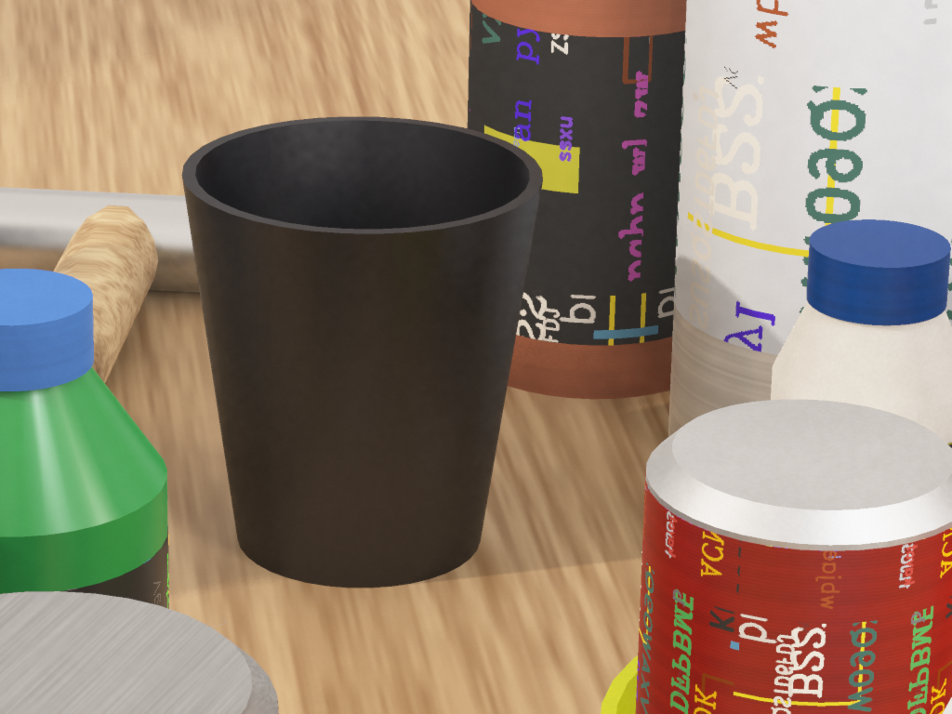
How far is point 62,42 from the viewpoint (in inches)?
49.14

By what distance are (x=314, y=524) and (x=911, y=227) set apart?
15.4 cm

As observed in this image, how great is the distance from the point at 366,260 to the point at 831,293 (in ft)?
0.339

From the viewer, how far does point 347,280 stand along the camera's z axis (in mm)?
817

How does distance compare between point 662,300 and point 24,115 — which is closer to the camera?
point 662,300

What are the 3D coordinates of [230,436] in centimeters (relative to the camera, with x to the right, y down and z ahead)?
(-5.7, 1.8, 85.8)

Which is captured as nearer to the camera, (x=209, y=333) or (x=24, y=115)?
(x=209, y=333)

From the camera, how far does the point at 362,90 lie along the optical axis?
3.956ft

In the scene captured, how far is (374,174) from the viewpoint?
888 millimetres

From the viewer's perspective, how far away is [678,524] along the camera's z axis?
583 millimetres

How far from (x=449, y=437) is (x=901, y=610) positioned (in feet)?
0.909

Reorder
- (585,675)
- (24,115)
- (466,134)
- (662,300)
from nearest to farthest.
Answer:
(585,675), (466,134), (662,300), (24,115)

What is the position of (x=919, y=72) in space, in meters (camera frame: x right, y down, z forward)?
(0.103, -0.066, 0.862)

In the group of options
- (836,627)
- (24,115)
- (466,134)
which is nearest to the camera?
(836,627)

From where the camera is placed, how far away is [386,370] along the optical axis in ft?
2.721

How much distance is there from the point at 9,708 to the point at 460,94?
2.177ft

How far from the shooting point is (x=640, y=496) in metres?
0.909

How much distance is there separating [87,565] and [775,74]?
0.248 meters

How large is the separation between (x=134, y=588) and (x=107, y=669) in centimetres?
12.9

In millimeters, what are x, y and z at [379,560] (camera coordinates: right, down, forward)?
(-22, 47, 854)

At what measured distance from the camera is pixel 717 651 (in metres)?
0.583

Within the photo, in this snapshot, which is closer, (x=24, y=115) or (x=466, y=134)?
(x=466, y=134)

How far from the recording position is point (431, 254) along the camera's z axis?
2.684 ft
